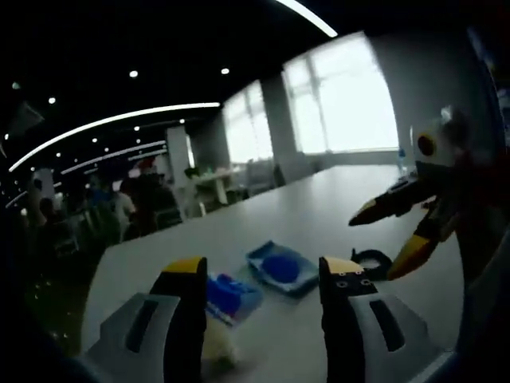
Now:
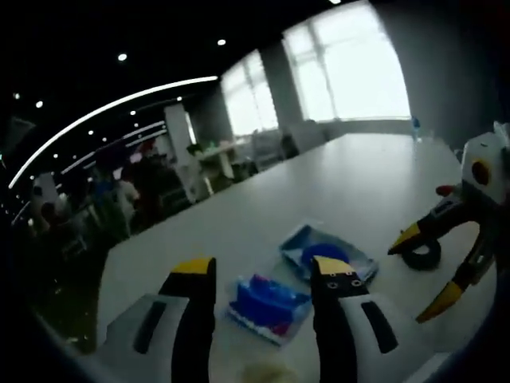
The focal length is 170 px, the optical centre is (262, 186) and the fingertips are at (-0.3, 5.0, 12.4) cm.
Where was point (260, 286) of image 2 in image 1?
[226, 281]
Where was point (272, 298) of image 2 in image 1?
[233, 289]
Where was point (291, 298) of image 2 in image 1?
[244, 289]
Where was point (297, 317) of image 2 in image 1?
[246, 303]
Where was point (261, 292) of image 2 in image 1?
[226, 285]
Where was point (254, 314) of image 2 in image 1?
[219, 303]
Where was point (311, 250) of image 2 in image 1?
[272, 259]
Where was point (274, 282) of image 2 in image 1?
[236, 279]
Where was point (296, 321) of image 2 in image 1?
[245, 306]
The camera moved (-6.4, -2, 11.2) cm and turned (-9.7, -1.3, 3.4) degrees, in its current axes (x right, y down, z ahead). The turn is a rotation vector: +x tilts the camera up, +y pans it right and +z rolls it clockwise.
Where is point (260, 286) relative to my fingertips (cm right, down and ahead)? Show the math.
In image 1: (226, 281)
Lens distortion: significant, but it mostly cancels in the depth
Without the rotation = (226, 281) rotated by (9.7, 1.3, -3.4) degrees = (237, 248)
Shift in y = 248 − 286 = -38 px
Pixels from centre = 248 − 186 = 62 px
Depth = (focal length × move down − pixels from centre × move ahead) ÷ shift = (170 × (-2) − 62 × 11.2) ÷ (-38) = (-340 − 694.4) ÷ (-38) = -1034.4 ÷ (-38) = 27.2 cm
Right of the camera ≈ -0.4 cm
Down from the camera ≈ 18.2 cm
From the fingertips = (right, down, depth) − fingertips = (-0.4, 18.2, 27.2) − (-0.3, 5.0, 12.4) = (-0.1, 13.2, 14.8) cm
Between the fingers? no
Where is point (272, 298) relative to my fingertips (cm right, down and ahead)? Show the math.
In image 1: (233, 289)
Lens distortion: significant, but it mostly cancels in the depth
Without the rotation = (233, 289) rotated by (9.7, 1.3, -3.4) degrees = (244, 254)
Shift in y = 254 − 298 = -44 px
Pixels from centre = 254 − 186 = 68 px
Depth = (focal length × move down − pixels from centre × move ahead) ÷ shift = (170 × (-2) − 68 × 11.2) ÷ (-44) = (-340 − 761.6) ÷ (-44) = -1101.6 ÷ (-44) = 25.0 cm
Right of the camera ≈ 1.7 cm
Down from the camera ≈ 19.4 cm
From the fingertips = (right, down, depth) − fingertips = (1.7, 19.4, 25.0) − (-0.3, 5.0, 12.4) = (2.0, 14.4, 12.6) cm
Between the fingers? no
